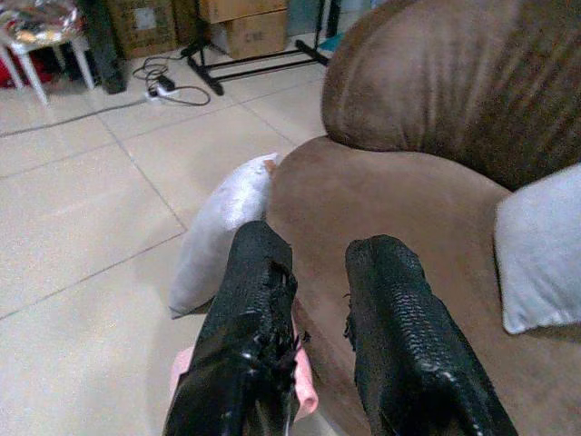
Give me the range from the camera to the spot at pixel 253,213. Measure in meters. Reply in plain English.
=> 0.718 metres.
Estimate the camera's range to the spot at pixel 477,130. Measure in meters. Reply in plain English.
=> Close to 0.764 metres.
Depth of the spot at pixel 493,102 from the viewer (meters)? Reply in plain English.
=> Approximately 0.726 metres.
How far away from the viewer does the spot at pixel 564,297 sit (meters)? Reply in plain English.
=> Its depth is about 0.458 metres.
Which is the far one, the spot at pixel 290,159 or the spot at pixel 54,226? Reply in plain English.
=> the spot at pixel 54,226
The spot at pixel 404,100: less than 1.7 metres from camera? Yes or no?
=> yes
